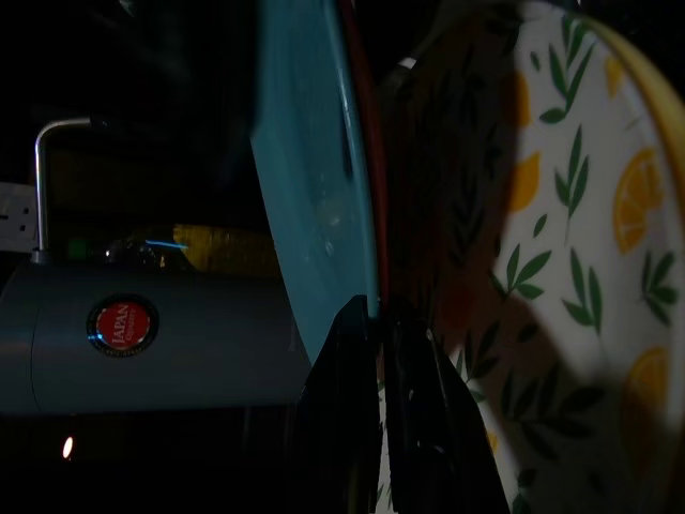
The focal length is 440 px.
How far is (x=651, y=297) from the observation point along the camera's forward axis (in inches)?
3.08

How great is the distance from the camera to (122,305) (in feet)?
1.072

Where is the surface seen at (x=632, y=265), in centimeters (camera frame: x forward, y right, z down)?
(8.3, 5.5, 0.2)

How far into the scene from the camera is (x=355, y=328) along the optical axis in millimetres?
90

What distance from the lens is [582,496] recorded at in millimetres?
90

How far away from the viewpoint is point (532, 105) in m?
0.113

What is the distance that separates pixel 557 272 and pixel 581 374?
0.95 inches

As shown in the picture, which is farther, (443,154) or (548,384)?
(443,154)

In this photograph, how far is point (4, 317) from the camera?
0.300 meters

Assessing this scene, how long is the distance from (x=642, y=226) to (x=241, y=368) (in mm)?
315

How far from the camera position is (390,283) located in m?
0.095

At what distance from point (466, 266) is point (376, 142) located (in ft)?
0.243

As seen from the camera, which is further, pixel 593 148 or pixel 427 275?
pixel 427 275

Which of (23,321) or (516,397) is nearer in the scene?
(516,397)

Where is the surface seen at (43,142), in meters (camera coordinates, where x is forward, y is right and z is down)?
(0.327, -0.230, -0.084)

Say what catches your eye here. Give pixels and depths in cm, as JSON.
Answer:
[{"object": "floral plate", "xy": [578, 214], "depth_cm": 9.8}]

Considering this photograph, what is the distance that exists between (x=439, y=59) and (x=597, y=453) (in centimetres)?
12.8

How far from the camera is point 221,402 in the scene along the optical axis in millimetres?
355
